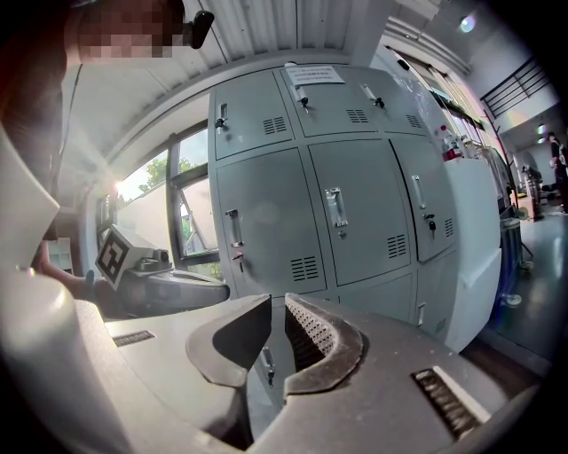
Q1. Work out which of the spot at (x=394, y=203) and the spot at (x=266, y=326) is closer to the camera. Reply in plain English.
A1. From the camera's viewpoint, the closer of the spot at (x=394, y=203) and the spot at (x=266, y=326) is the spot at (x=266, y=326).

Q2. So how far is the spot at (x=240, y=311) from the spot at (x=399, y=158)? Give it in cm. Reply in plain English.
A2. The distance from the spot at (x=240, y=311) to the spot at (x=399, y=158) is 55.1 cm.

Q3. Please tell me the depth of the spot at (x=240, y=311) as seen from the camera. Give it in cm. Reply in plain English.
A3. From the lens, the spot at (x=240, y=311) is about 7.3 cm away.

